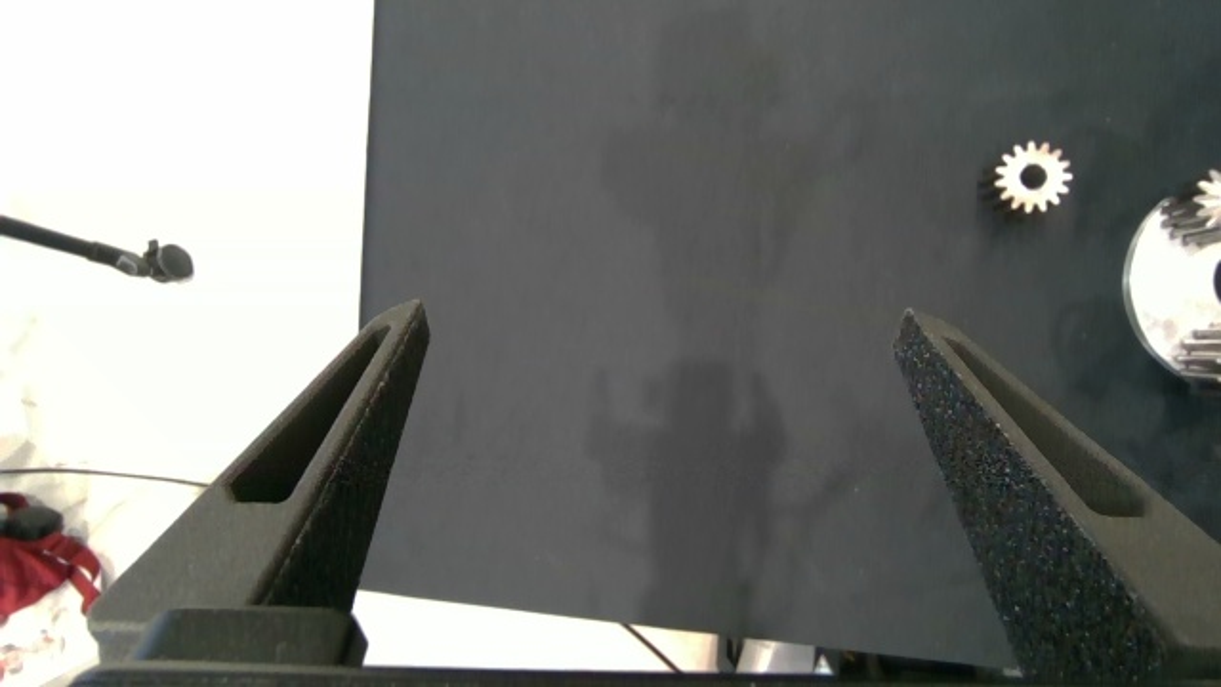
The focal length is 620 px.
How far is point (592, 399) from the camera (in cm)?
43.2
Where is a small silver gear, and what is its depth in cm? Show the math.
Position in the image: (1033, 174)
Opposite edges: (996, 177), (1071, 177)
Apparent span = 1071 - 996 = 75 px
Physical span ~ 4.2 cm
Distance = focal length * physical span / apparent span = 620 * 4.2 / 75 = 34.7 cm
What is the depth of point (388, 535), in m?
0.454
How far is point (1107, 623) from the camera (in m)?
0.070
